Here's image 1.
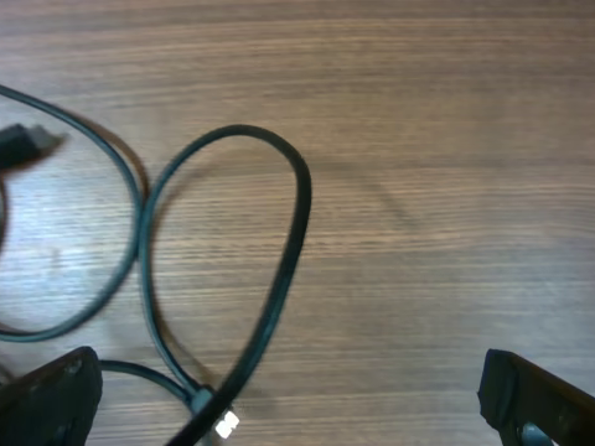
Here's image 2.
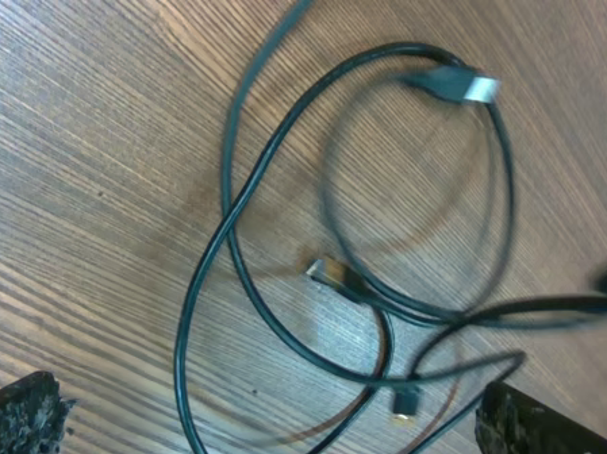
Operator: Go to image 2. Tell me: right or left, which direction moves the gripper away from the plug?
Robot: left
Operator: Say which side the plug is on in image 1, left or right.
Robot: left
